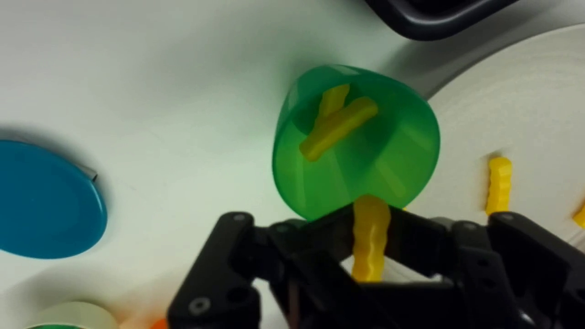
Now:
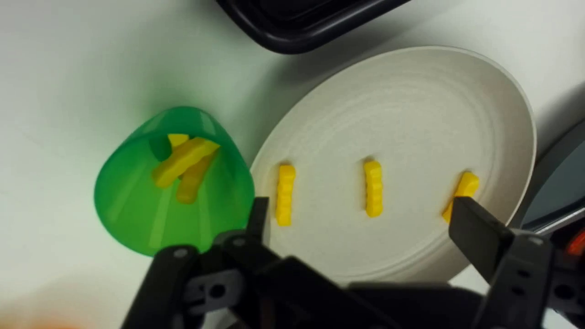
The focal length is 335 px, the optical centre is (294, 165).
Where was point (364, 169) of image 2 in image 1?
[489, 166]
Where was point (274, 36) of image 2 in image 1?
[413, 18]
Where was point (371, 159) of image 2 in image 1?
[498, 155]
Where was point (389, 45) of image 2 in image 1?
[532, 23]
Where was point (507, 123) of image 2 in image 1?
out of view
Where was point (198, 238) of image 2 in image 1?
hidden
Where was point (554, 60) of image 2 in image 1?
out of view
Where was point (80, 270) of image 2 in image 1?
hidden
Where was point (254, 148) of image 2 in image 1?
hidden
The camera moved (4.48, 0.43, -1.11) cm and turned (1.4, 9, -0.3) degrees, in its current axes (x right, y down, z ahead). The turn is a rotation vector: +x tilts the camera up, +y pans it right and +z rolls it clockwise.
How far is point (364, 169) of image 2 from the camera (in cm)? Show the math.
Match in image 1: (489, 166)
Lens distortion: small
Corrected for the turn = (489, 166) rotated by (-1.4, -9, 0.3) degrees = (424, 175)
Parallax in x = 424 - 364 = 60 px
Pixels from centre = 424 - 294 = 130 px
Depth = (focal length * move right - pixels from centre * move ahead) / parallax = (335 * 4.48 - 130 * (-1.11)) / 60 = (1500.8 - (-144.3)) / 60 = 1645.1 / 60 = 27.4 cm
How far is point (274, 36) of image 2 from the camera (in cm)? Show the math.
Match in image 1: (413, 18)
Lens distortion: small
Corrected for the turn = (413, 18) rotated by (-1.4, -9, 0.3) degrees = (356, 34)
Parallax in x = 356 - 274 = 82 px
Pixels from centre = 356 - 294 = 62 px
Depth = (focal length * move right - pixels from centre * move ahead) / parallax = (335 * 4.48 - 62 * (-1.11)) / 82 = (1500.8 - (-68.82)) / 82 = 1569.62 / 82 = 19.1 cm
